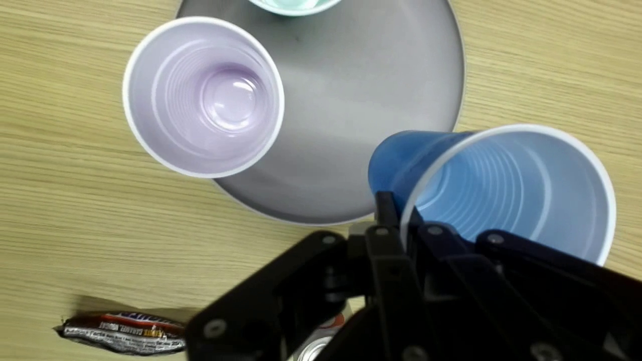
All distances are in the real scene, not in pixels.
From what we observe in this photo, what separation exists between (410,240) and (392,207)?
0.017 meters

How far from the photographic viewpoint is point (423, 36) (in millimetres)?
341

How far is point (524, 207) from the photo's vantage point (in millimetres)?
187

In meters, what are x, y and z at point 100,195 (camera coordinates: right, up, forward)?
(-0.206, -0.014, 0.340)

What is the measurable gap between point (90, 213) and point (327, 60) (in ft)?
0.858

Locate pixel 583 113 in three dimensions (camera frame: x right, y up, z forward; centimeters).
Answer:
(26.9, 6.9, 38.1)

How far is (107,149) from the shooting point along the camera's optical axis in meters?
0.332

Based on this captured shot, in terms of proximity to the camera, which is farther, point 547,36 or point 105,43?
point 547,36

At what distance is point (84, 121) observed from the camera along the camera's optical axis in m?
0.325

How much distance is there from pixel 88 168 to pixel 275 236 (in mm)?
182

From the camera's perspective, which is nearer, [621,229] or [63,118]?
[63,118]

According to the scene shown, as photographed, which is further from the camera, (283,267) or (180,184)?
(180,184)

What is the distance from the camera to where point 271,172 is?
35.2 cm

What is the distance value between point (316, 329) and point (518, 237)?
72 mm

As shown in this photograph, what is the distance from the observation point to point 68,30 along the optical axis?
1.014 ft

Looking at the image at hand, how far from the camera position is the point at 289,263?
110 mm

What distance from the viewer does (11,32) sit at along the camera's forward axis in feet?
1.001
